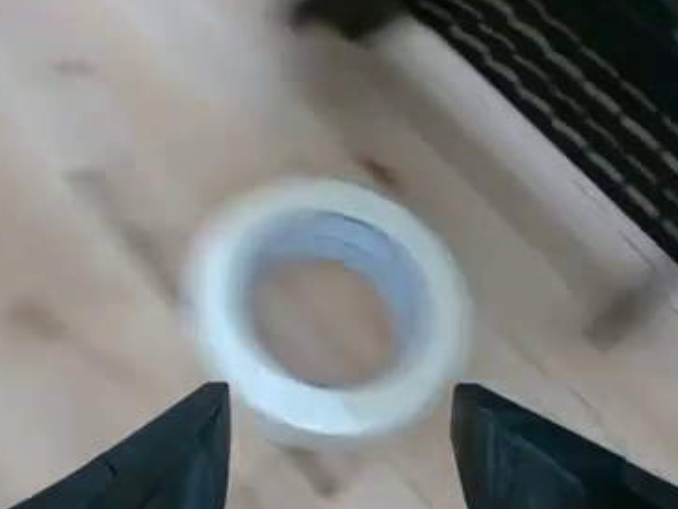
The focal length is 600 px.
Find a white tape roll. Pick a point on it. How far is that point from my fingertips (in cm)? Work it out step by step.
Where the fingertips would meet: pixel (345, 402), depth ≈ 10.9 cm
White tape roll: pixel (324, 220), depth ≈ 26.9 cm
Ahead = object depth − fingertip depth = 26.9 − 10.9 = 16.0 cm
Right of the fingertips ≈ 0.6 cm
Down from the fingertips ≈ -5.4 cm
Straight-line distance = √(ahead² + right² + down²) = √(16.0² + 0.6² + (-5.4)²) = 16.9 cm
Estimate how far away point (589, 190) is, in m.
0.350
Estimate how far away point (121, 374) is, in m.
0.257
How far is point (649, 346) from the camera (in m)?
0.311
